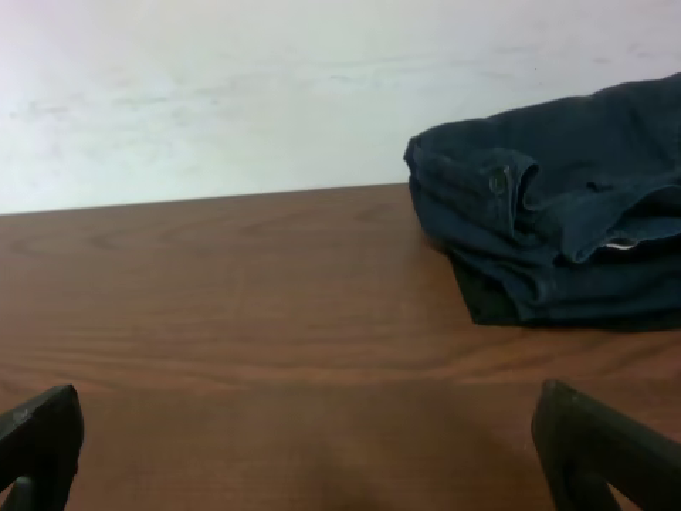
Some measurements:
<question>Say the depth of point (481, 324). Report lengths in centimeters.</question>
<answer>37</answer>
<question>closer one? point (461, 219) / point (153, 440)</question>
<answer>point (153, 440)</answer>
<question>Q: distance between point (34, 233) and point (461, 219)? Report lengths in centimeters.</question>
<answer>54</answer>
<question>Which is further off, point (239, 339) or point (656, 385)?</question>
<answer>point (239, 339)</answer>
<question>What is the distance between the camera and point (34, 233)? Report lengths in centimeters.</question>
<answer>58</answer>
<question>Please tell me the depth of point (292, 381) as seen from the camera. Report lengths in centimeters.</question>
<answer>33</answer>
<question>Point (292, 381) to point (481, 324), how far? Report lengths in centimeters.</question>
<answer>15</answer>
